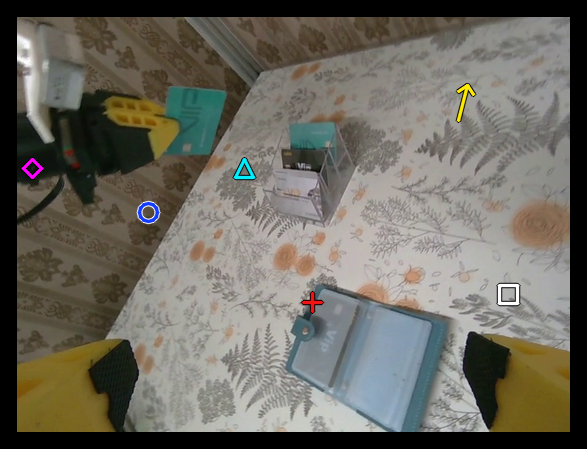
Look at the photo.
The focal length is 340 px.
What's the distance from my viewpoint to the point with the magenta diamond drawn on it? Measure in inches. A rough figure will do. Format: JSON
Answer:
{"estimate_in": 11}
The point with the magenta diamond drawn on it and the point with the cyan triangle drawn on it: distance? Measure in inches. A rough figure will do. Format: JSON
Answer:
{"estimate_in": 15}
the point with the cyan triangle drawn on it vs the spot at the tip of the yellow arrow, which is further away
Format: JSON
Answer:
{"estimate": "point with the cyan triangle drawn on it"}
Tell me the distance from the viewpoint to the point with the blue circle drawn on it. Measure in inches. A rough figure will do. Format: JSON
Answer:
{"estimate_in": 29}
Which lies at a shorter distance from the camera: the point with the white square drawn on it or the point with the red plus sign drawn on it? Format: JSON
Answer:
{"estimate": "point with the white square drawn on it"}
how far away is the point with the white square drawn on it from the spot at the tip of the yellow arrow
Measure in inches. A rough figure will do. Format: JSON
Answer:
{"estimate_in": 10}
